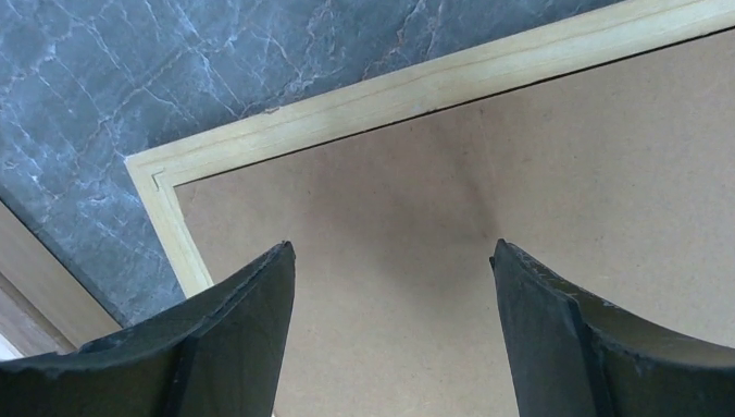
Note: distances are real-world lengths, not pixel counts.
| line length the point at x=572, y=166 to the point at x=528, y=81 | 0.030 metres |
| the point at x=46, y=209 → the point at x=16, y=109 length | 0.043 metres |
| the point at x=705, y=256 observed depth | 0.144 metres |
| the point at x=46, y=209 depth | 0.212 metres |
